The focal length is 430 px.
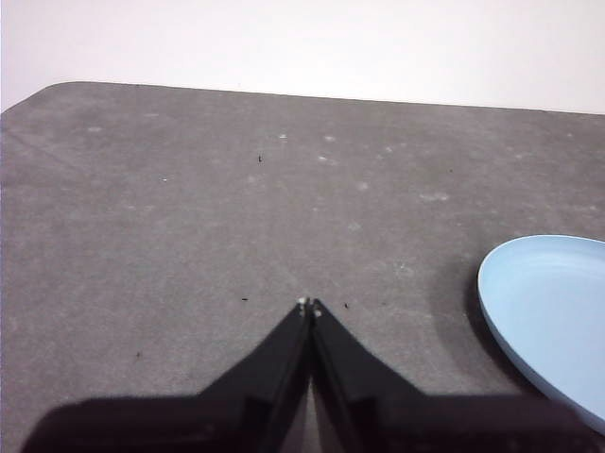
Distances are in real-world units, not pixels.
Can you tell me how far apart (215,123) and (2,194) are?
27.7cm

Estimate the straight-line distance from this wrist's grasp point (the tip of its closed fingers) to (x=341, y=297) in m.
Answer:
0.189

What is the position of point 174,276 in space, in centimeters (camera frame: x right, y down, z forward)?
(-10.1, 3.7, 32.0)

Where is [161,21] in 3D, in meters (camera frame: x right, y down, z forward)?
(-0.231, -0.322, 0.672)

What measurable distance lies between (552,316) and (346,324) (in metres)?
0.155

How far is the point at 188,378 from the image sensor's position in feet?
0.815

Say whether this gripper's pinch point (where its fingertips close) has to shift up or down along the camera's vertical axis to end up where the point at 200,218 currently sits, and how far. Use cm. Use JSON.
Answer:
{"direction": "up", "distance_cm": 3.5}

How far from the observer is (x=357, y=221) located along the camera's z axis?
41.2 centimetres

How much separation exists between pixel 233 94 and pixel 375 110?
23.8 centimetres

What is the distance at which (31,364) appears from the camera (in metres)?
0.247

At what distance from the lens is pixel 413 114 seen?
0.712 m

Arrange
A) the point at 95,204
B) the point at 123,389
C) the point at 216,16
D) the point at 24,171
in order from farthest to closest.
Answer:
1. the point at 216,16
2. the point at 24,171
3. the point at 95,204
4. the point at 123,389

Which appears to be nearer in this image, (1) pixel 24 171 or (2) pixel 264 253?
(2) pixel 264 253

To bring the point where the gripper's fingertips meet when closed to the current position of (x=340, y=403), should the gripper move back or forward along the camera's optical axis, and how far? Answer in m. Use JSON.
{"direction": "back", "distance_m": 0.054}

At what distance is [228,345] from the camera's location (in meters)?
0.271

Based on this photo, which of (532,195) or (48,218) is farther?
(532,195)

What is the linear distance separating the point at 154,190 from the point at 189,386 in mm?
237

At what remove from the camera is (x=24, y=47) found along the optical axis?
0.676 meters

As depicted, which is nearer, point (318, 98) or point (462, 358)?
point (462, 358)

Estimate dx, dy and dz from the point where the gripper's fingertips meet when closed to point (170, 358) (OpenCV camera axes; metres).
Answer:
(-0.084, 0.052, 0.127)

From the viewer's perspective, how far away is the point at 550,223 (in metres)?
0.443

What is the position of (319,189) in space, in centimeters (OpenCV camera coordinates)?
(1.0, -4.1, 46.0)

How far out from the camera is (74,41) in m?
0.677

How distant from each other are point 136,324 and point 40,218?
0.532 ft

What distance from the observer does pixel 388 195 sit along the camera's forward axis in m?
0.462

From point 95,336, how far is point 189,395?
0.256 ft

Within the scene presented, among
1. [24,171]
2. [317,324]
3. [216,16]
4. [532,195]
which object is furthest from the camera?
[216,16]
